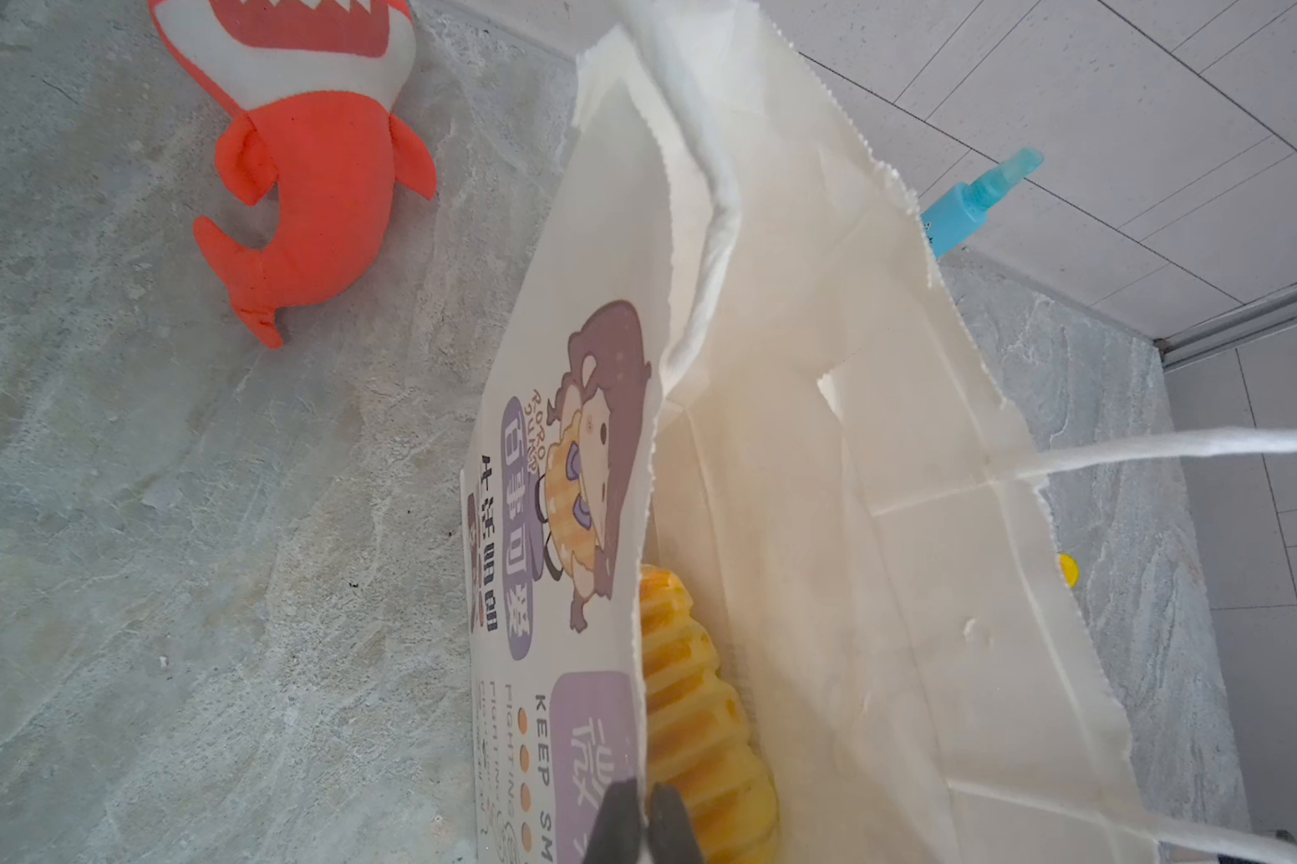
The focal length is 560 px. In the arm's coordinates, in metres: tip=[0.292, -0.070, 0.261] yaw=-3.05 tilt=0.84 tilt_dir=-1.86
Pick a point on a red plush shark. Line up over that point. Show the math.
Red plush shark: pixel (287, 33)
Spot straight below the gripper: (545, 764)
Gap right in the image ≈ -0.117 m
Gap up in the image ≈ 0.310 m
Image right, in the arm's axes = (cos(yaw), sin(yaw)) = (cos(-3.05), sin(-3.05)) = (-0.996, -0.091)
Image up, in the arm's axes = (-sin(yaw), cos(yaw)) = (0.091, -0.996)
Move = gap right × image right + gap up × image up = -0.117 × (-0.996, -0.091) + 0.310 × (0.091, -0.996) = (0.145, -0.298) m
Goal = tip + move = (0.292, -0.070) + (0.145, -0.298) = (0.437, -0.368) m
Length of the move = √(0.145² + (-0.298)²) = 0.331 m
Already lined up (within 0.02 m)? 0.331 ≥ 0.02, so no
